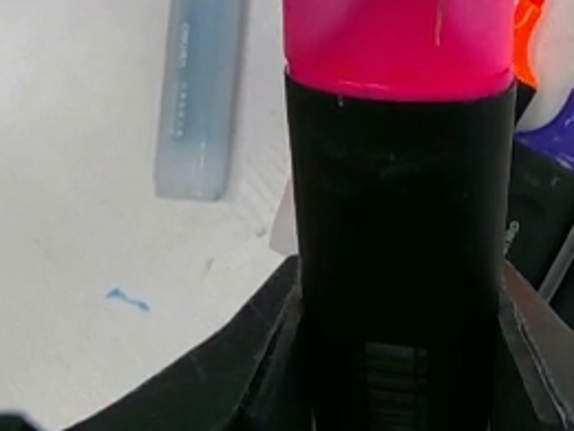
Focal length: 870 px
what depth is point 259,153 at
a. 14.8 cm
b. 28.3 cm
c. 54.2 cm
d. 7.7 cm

b

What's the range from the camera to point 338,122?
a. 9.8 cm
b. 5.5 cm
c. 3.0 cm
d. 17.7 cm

a

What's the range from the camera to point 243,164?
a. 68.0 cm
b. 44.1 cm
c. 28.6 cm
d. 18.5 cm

c

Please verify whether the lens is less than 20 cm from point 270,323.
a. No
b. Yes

b

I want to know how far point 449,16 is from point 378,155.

1.8 cm

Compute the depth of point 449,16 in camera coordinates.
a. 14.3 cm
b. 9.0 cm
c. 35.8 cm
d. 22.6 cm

b

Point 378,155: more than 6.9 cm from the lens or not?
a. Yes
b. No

a

